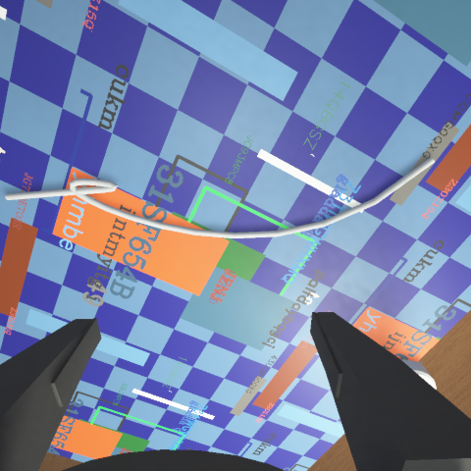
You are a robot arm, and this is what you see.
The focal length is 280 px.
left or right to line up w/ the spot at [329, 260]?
right
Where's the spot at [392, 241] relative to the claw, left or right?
right
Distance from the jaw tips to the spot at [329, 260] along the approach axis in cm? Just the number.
20.7
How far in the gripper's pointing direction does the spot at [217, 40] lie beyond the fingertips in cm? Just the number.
20.8
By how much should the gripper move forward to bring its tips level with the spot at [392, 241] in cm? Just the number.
20.5
